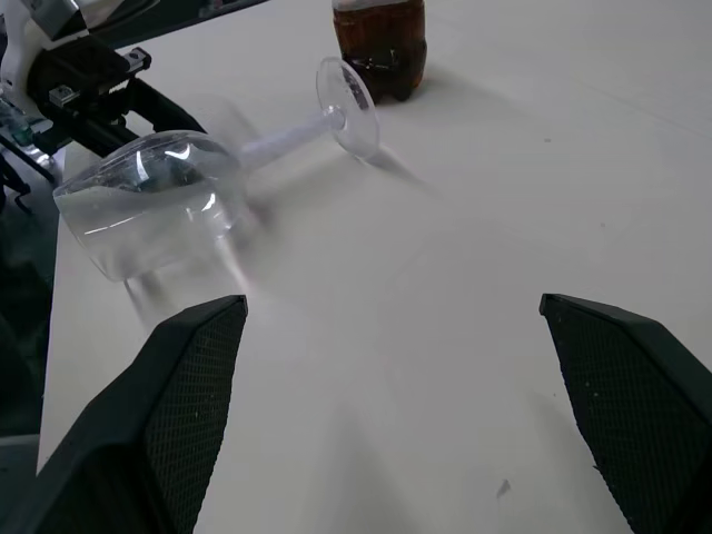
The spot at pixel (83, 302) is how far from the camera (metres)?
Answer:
0.251
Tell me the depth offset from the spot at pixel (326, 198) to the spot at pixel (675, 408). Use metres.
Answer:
-0.209
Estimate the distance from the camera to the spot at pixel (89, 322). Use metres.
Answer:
0.240
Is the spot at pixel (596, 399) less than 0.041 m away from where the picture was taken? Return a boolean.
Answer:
false
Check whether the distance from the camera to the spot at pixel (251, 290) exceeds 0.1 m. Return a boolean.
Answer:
true
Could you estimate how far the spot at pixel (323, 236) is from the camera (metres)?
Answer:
0.249
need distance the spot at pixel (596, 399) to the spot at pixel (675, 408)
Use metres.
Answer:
0.019
